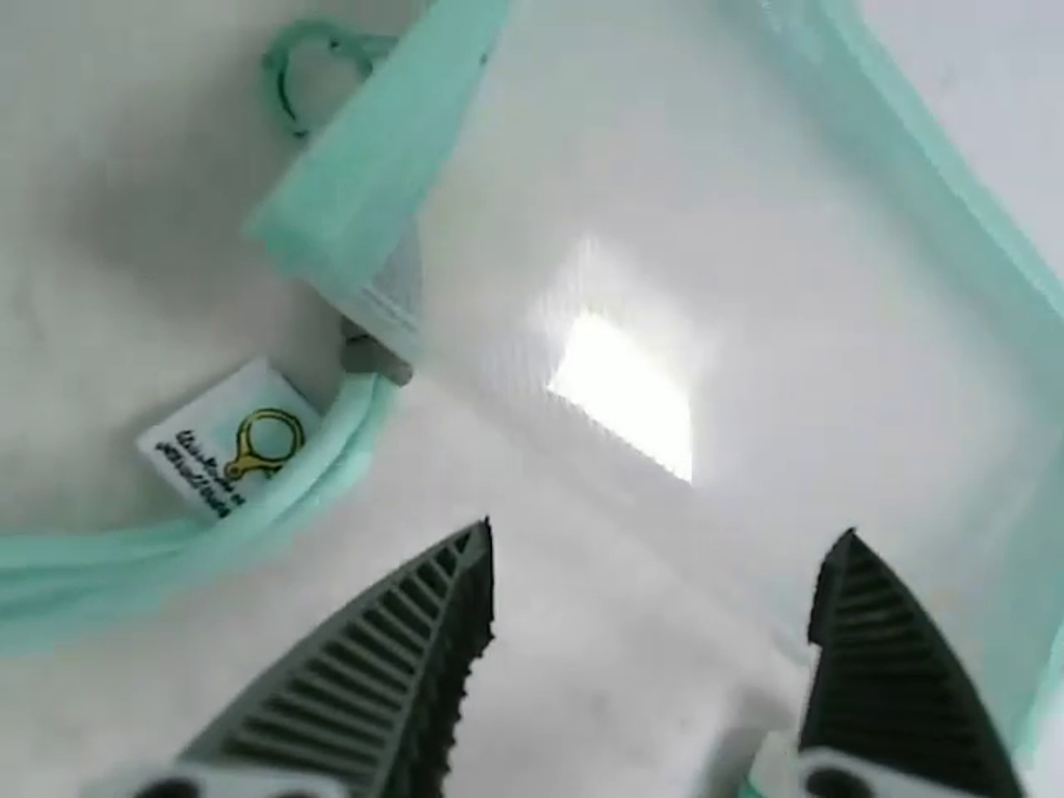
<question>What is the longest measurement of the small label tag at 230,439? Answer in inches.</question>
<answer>Best guess, 1.1 inches.</answer>
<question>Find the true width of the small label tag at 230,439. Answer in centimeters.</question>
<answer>2.0 centimeters</answer>
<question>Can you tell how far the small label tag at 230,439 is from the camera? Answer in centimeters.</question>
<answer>The small label tag at 230,439 sits about 14.6 centimeters away.</answer>
